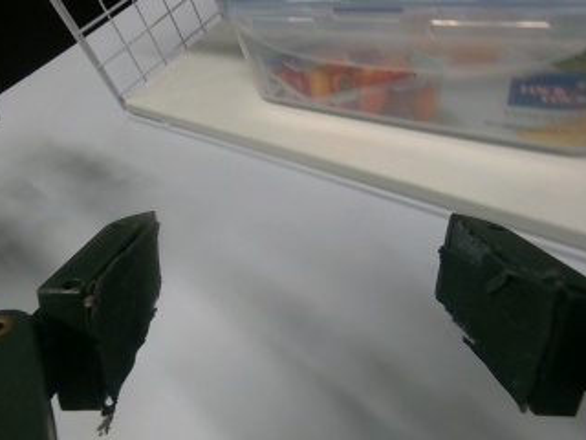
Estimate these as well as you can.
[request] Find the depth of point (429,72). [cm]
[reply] about 17.6 cm
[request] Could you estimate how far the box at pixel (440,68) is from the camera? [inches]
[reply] about 6.8 in
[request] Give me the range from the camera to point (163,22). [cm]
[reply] about 42.6 cm
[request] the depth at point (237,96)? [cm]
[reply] about 27.5 cm
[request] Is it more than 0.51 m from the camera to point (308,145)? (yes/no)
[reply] no
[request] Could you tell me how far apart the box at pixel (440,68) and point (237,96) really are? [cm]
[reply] about 14.5 cm
